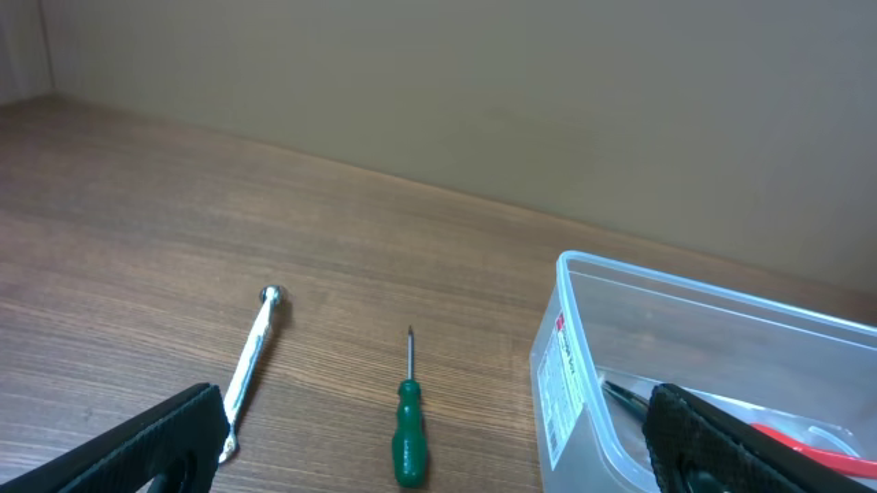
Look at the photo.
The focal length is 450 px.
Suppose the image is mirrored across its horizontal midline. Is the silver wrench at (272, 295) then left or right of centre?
left

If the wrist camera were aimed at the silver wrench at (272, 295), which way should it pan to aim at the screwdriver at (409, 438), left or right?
right

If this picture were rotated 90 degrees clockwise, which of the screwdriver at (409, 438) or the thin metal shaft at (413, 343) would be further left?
the screwdriver

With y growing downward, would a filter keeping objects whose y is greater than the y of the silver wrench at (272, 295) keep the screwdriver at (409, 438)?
yes

